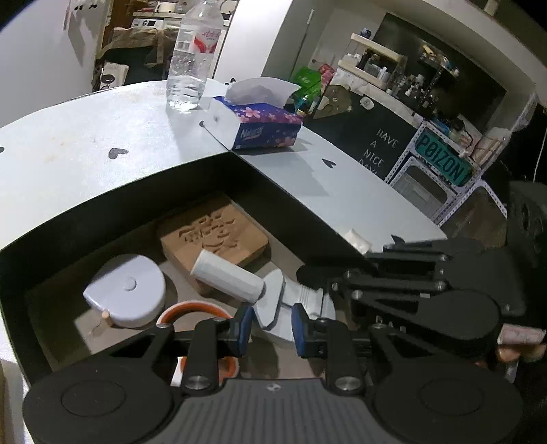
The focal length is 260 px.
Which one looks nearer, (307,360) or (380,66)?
(307,360)

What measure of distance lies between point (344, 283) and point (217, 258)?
0.082 metres

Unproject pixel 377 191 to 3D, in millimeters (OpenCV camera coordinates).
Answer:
(179, -98, 401)

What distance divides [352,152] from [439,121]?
1.866ft

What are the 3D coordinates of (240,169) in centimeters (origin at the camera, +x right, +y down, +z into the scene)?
(-2.5, -6.3, 19.5)

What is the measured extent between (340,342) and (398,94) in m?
1.483

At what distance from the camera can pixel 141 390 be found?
52 mm

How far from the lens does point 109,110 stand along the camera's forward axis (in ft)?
1.003

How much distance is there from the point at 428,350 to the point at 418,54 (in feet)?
5.687

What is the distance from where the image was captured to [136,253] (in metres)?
0.172

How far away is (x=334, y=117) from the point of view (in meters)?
1.366

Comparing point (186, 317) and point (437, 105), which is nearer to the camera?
point (186, 317)

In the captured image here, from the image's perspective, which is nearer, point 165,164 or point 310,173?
point 165,164

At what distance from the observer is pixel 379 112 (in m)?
1.179

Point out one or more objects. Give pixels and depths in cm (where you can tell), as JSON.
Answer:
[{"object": "orange ring", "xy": [191, 307]}, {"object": "carved wooden block", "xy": [212, 239], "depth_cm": 19.0}, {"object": "tissue box", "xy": [263, 126], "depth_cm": 31.0}, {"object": "black box", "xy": [136, 191], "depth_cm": 14.5}, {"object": "desk", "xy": [85, 136], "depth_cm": 25.0}, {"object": "round grey case", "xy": [126, 290], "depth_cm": 14.4}]

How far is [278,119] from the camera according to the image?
321 millimetres

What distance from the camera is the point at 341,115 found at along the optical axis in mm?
1335

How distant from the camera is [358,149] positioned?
136.4 cm
